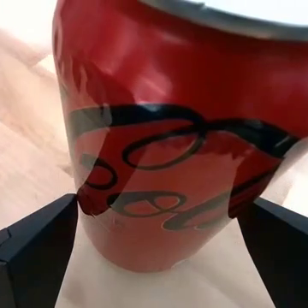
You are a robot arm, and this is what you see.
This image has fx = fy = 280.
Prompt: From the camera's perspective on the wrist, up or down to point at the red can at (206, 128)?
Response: up

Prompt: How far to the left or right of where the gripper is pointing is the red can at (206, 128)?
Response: 0.3 centimetres to the right

